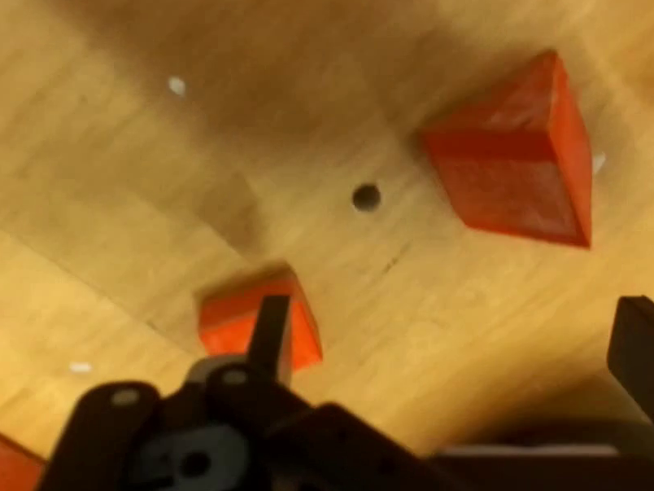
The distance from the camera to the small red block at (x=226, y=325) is one hundred eighty-five millimetres.
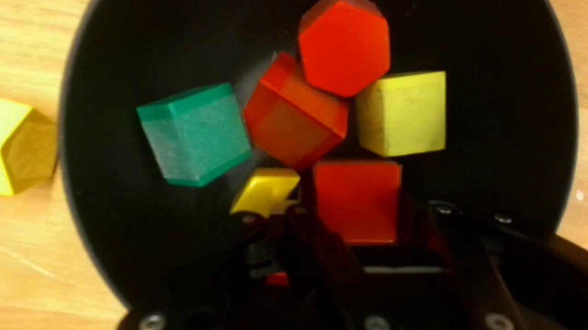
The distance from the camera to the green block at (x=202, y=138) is one hundred thirty millimetres.
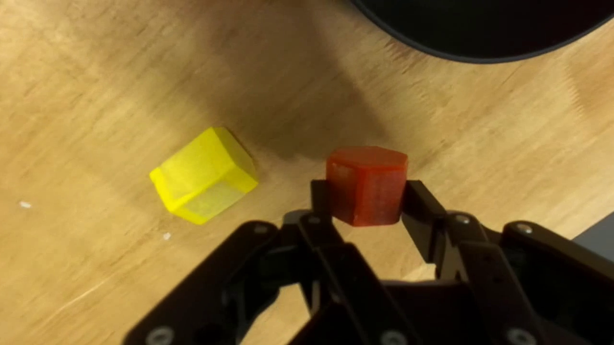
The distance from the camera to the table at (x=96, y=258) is two hundred eighteen millimetres.
